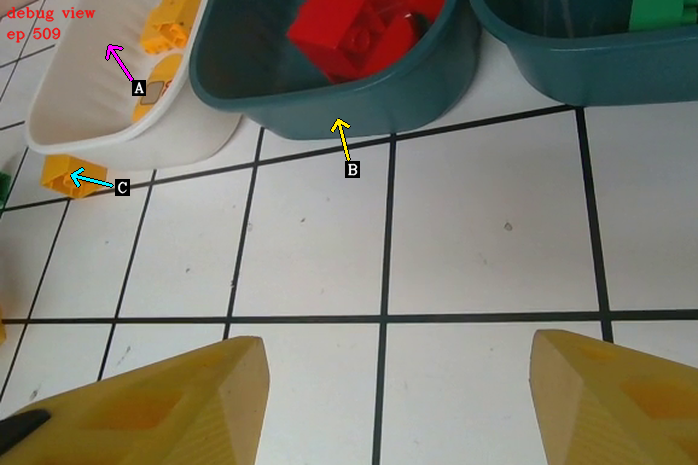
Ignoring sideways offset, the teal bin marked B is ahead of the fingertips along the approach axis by 16.8 cm.
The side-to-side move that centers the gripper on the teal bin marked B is 2.7 cm to the left.
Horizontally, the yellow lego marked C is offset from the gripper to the left.
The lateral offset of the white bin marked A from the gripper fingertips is 23.6 cm to the left.
